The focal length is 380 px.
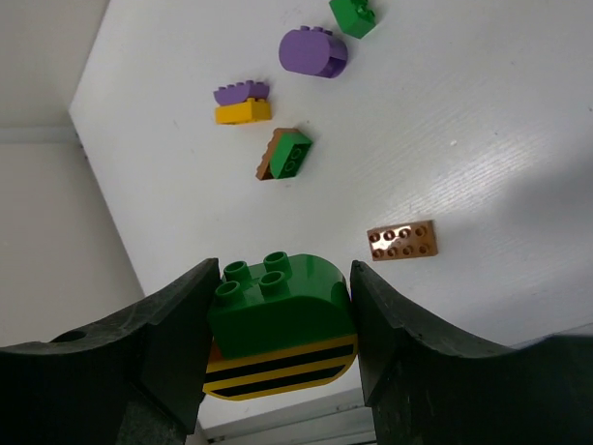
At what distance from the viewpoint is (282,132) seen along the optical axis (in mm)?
398

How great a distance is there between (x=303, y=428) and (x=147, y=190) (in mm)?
448

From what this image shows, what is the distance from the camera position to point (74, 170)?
2.722ft

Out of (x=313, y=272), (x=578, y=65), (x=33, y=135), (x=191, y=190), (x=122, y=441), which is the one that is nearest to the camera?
(x=122, y=441)

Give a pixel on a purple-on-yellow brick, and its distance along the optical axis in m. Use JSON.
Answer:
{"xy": [241, 102], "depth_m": 0.427}

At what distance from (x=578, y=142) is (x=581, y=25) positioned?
0.078 m

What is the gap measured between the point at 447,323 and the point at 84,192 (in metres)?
0.888

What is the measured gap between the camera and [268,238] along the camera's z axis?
1.571 feet

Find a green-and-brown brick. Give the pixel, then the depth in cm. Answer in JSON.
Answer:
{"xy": [288, 154], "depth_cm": 39.5}

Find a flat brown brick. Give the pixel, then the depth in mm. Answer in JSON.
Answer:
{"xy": [402, 240], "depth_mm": 355}

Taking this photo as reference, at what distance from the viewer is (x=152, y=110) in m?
0.602

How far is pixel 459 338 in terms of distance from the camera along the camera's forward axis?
0.076 meters

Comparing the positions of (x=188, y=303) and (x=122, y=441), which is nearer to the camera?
(x=122, y=441)

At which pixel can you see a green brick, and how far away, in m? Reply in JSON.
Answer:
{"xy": [354, 13], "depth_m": 0.323}

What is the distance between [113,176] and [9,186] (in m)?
0.210

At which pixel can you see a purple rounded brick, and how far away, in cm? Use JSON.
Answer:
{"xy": [312, 51], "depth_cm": 35.6}

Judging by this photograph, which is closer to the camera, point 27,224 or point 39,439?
point 39,439

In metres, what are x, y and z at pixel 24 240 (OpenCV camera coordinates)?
(-0.508, 0.033, 0.706)

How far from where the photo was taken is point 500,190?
30.0cm

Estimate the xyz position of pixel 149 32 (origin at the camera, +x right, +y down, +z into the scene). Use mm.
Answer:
(-224, -290, 575)

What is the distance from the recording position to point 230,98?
437 millimetres

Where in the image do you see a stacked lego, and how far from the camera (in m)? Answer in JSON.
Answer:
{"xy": [277, 317], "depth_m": 0.121}

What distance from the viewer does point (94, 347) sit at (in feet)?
0.216
